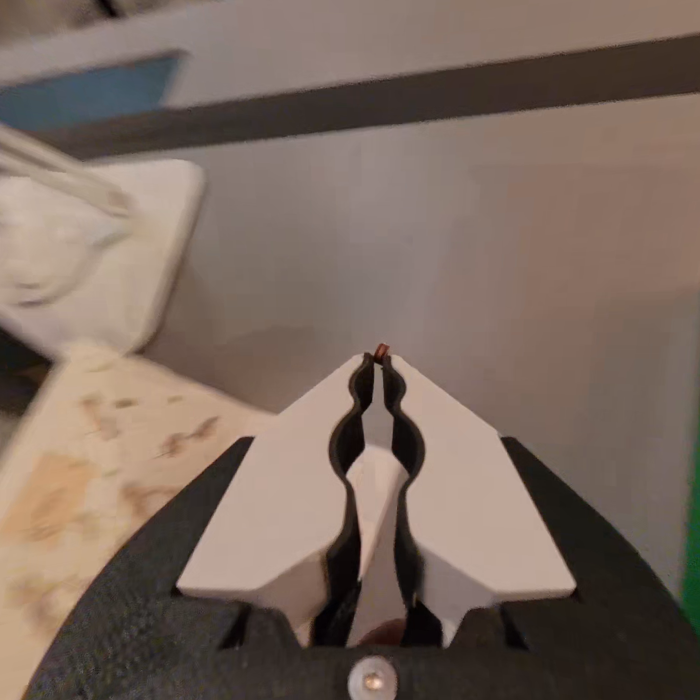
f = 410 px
Query: Depth reading at the point at x=236, y=482? Tell me briefly.
Result: Roughly 8.1 cm from the viewpoint.
Query: Depth reading at the point at x=638, y=311? Tell me briefly.
Result: Roughly 19.2 cm from the viewpoint.
Query: Depth reading at the point at x=206, y=685? Tell me briefly.
Result: Roughly 4.6 cm from the viewpoint.
Query: Depth reading at the point at x=540, y=432? Tell me briefly.
Result: Roughly 18.2 cm from the viewpoint.
Query: Depth reading at the point at x=81, y=613? Tell me briefly.
Result: Roughly 5.9 cm from the viewpoint.
Query: Depth reading at the point at x=451, y=488? Tell me briefly.
Result: Roughly 7.7 cm from the viewpoint.
